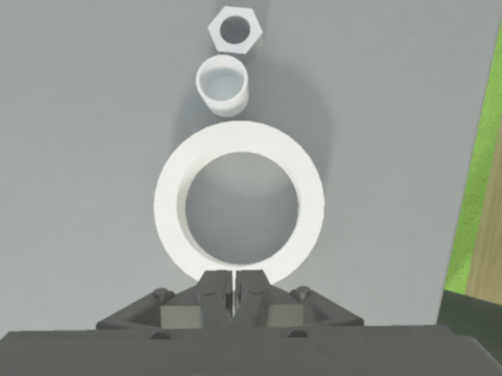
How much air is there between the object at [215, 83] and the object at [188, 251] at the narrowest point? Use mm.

10 millimetres

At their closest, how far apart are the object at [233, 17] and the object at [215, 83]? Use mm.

9 millimetres

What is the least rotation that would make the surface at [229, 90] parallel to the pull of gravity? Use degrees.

90 deg

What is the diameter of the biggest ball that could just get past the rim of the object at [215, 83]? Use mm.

28 millimetres

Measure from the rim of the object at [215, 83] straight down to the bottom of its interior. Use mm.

23 millimetres

